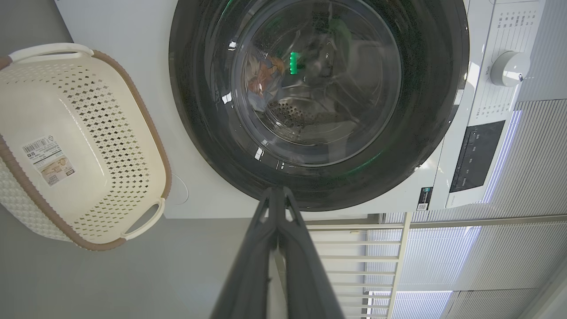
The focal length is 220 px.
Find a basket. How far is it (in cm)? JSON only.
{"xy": [85, 172], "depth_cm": 41.4}
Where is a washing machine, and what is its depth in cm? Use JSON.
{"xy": [339, 99], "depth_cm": 41.7}
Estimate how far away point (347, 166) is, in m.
0.419
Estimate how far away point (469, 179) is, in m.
0.437
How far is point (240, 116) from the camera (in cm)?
42.3
